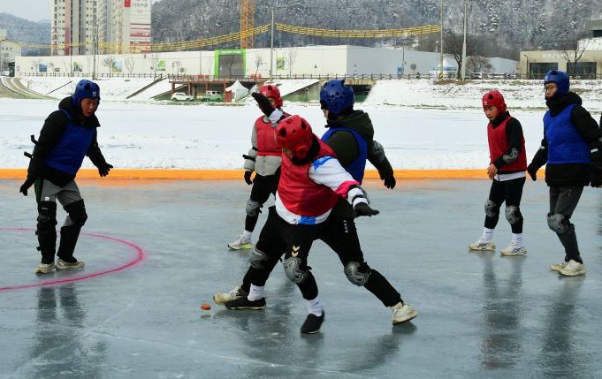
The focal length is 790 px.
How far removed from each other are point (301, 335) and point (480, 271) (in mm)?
2849

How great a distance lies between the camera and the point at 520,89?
234 feet

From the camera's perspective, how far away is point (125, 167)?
52.8 ft

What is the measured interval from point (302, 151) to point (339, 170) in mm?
256

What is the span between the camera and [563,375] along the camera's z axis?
171 inches

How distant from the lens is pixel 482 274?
731cm

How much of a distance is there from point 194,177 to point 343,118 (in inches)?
414

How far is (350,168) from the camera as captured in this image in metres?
5.62

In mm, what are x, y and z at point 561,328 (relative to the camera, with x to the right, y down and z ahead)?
(1801, 958, 5412)

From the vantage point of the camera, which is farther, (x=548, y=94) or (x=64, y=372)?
(x=548, y=94)

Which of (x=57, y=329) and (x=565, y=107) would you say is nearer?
(x=57, y=329)

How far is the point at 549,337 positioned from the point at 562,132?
2795 millimetres

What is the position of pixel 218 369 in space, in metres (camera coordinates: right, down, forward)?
(-0.46, 1.01, 4.40)

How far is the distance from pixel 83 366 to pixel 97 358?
0.17 metres

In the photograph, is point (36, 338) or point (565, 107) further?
point (565, 107)

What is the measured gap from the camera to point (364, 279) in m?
5.34

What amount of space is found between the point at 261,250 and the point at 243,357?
3.56ft

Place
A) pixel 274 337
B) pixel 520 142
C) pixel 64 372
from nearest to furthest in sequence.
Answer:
pixel 64 372 → pixel 274 337 → pixel 520 142

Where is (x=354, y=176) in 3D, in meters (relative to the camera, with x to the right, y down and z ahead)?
(0.38, -0.10, 5.63)

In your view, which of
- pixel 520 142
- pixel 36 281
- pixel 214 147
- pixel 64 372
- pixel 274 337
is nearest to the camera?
pixel 64 372

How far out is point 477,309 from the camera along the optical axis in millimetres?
5939

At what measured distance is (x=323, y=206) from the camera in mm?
5155

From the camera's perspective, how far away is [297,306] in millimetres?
5935
